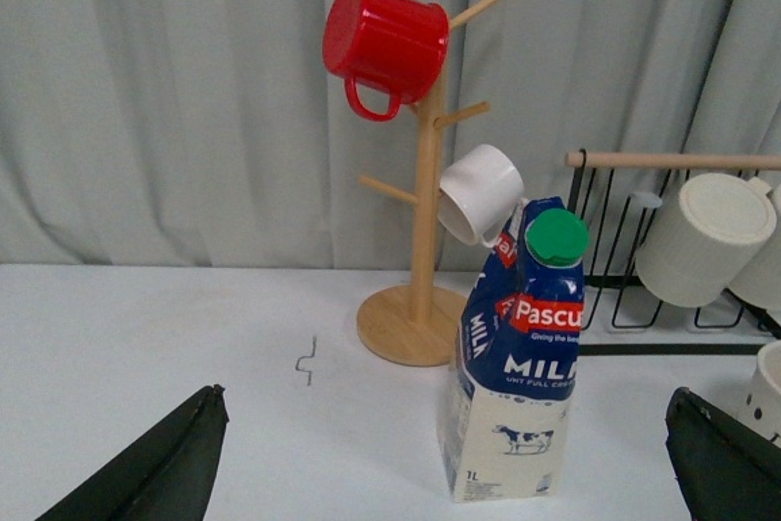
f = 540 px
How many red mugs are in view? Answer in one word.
One
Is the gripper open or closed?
The gripper is open, with its two fingers spread wide apart.
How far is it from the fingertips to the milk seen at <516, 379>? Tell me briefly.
Measured from the fingertips, the milk seen at <516, 379> is 8.2 in away.
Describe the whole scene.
A white table stands in front of a pale grey curtain, with a wooden mug stand holding a red mug and a white mug. A blue and white carton with a green cap is in front of the stand, and on the right a black wire rack with a wooden bar holds white cups. Two dark gripper fingers reach in from the lower part of the picture.
